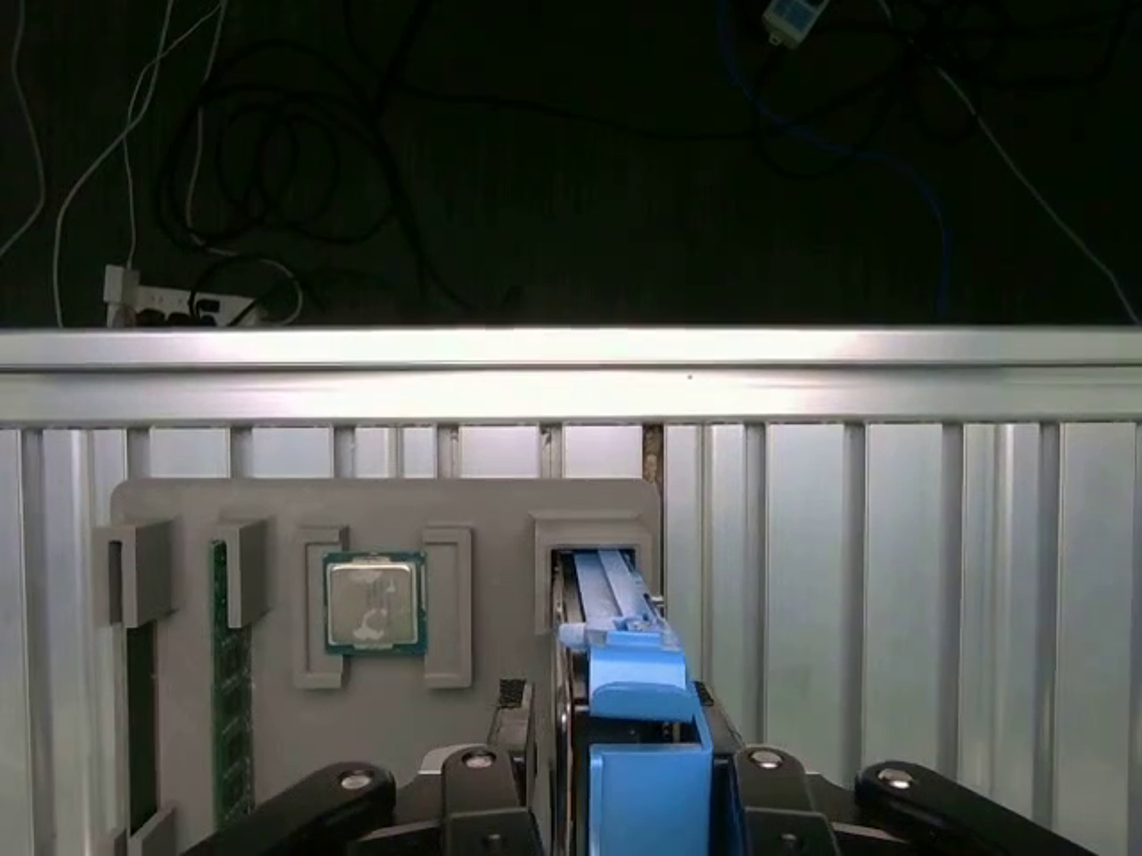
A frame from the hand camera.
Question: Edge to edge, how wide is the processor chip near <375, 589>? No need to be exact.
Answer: Something like 3 centimeters.

